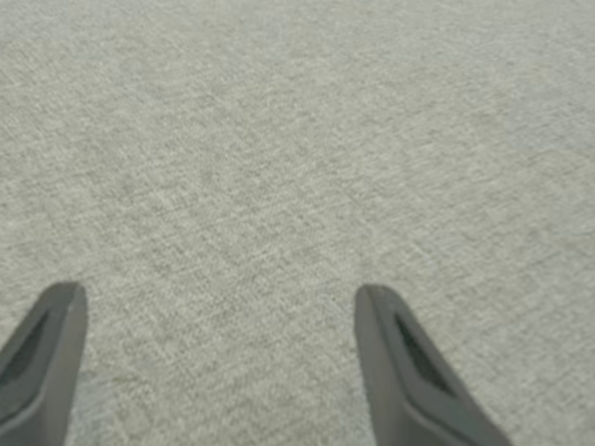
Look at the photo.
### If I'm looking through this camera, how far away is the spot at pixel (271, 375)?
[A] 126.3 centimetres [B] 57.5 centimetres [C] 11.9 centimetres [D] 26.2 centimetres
C

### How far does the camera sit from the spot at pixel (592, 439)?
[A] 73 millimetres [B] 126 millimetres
B

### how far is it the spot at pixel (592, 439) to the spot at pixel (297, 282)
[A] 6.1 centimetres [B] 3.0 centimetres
A

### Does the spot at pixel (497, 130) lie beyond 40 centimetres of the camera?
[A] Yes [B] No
B

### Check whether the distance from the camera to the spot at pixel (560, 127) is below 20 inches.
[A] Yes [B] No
A

